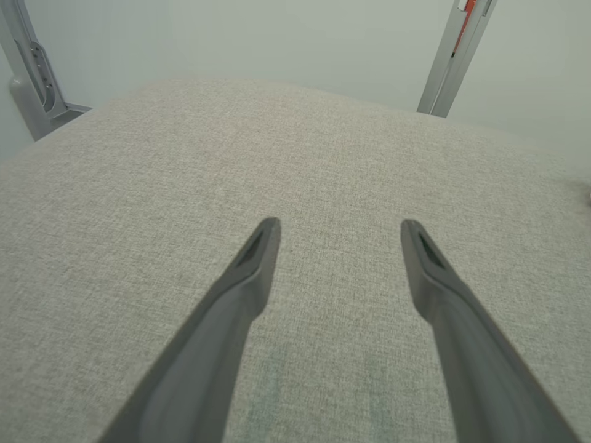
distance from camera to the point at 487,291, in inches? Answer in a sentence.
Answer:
The estimated depth of the point at 487,291 from the camera is 7.0 inches.
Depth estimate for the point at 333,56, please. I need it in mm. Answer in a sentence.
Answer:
The point at 333,56 lies at roughly 645 millimetres from the camera.
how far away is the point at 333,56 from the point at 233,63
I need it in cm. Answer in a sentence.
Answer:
Between the point at 233,63 and the point at 333,56, the distance is 24.6 centimetres.
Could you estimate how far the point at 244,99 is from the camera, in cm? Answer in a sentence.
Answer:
Seen from the camera, the point at 244,99 lies at a depth of 34.9 centimetres.
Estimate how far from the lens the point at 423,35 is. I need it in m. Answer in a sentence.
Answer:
The point at 423,35 has a depth from the camera of 0.568 metres.
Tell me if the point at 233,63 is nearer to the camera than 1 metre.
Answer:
yes
